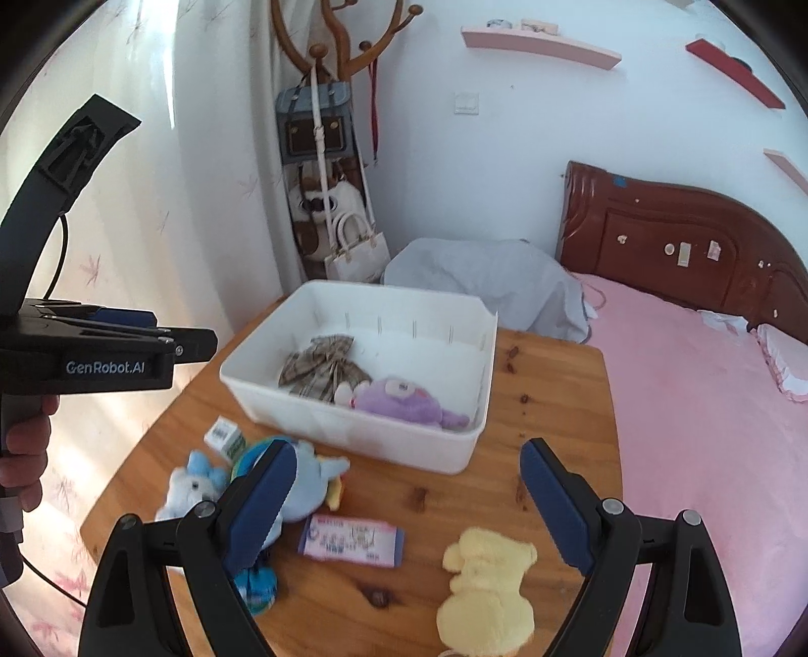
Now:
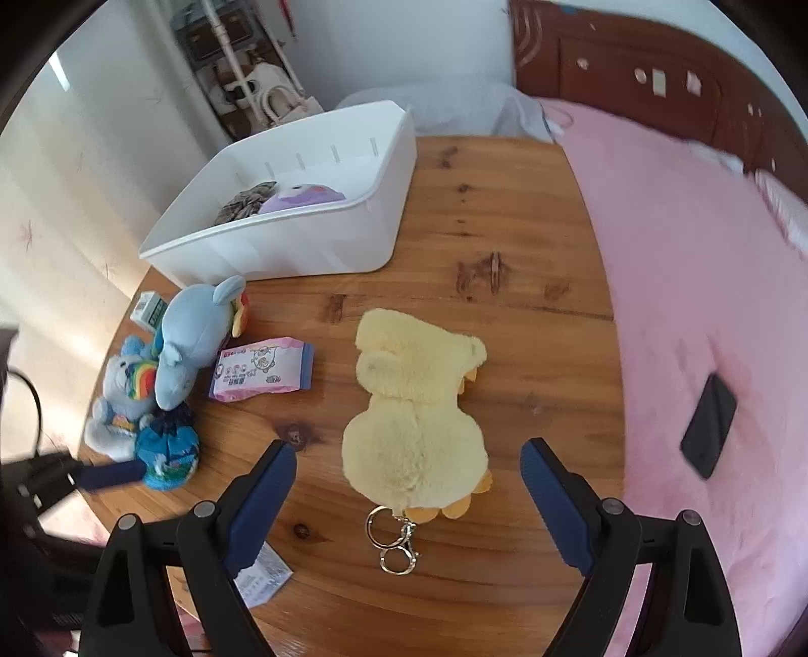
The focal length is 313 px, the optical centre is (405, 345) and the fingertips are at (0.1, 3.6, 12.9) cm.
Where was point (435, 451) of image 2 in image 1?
[510, 624]
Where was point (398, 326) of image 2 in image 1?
[492, 542]
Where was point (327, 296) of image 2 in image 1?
[411, 487]
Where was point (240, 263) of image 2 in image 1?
[333, 433]
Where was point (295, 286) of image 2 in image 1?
[378, 467]
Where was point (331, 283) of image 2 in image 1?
[412, 474]
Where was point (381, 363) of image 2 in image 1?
[480, 569]
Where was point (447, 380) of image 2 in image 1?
[519, 579]
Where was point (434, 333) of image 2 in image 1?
[512, 546]
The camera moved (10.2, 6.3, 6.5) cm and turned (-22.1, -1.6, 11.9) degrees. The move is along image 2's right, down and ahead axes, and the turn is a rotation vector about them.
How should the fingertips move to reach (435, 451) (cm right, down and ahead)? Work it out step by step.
Same point in image 1: (510, 624)
Lens distortion: too large to triangulate
Estimated depth ≈ 14.8 cm
Right of the camera ≈ 1.5 cm
Down from the camera ≈ 5.2 cm
From the fingertips = (right, down, depth) - fingertips = (1.5, 5.2, 14.8) - (0.1, 3.6, 12.9) = (1.4, 1.6, 1.9) cm
If I closed now, would that point be between the fingertips? no
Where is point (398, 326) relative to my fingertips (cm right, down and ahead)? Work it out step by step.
Same point in image 1: (492, 542)
Lens distortion: too large to triangulate
Estimated depth ≈ 17.2 cm
Right of the camera = (x - centre x) × depth / focal length = (398 - 405) × 17.2 / 313 = -0.4 cm
Down from the camera = (y - centre y) × depth / focal length = (326 - 345) × 17.2 / 313 = -1.0 cm
From the fingertips = (right, down, depth) - fingertips = (-0.4, -1.0, 17.2) - (0.1, 3.6, 12.9) = (-0.5, -4.6, 4.3) cm
If I closed now, would that point be between the fingertips? no
